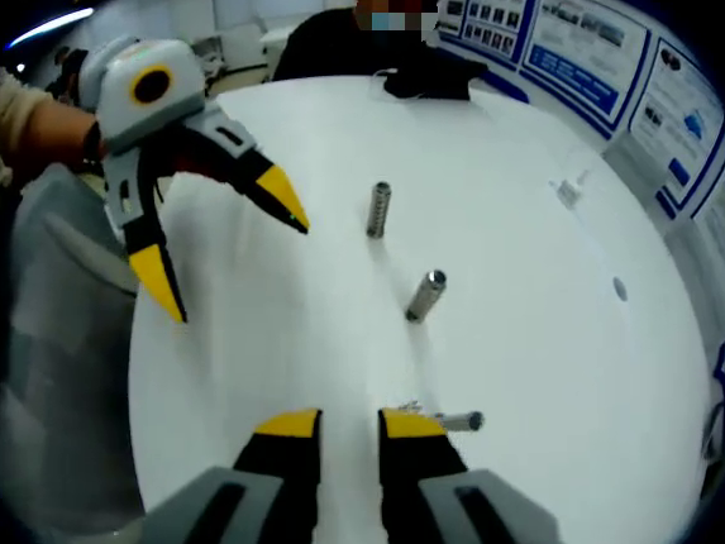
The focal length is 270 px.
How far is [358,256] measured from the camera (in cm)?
23.2

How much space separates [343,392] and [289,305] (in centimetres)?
7.9

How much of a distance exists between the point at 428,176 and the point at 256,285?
0.237 meters

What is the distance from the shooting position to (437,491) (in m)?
0.042

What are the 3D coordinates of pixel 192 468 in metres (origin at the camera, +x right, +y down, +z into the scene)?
(-0.119, 0.138, 0.120)

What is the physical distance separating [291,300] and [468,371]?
149mm

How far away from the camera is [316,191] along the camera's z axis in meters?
0.276

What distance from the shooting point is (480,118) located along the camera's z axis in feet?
1.537

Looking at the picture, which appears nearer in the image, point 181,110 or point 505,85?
point 181,110

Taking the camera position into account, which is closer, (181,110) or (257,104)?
(181,110)

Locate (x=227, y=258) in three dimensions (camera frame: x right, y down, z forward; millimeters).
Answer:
(-123, -13, 220)

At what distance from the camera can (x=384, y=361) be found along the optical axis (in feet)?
0.602

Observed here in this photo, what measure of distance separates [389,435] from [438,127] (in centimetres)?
46.5

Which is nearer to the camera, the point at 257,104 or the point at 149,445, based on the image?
the point at 149,445

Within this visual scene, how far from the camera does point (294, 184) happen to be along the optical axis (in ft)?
0.924

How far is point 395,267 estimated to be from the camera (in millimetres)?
229

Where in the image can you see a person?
(385, 36)

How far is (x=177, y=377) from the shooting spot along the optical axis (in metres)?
0.156
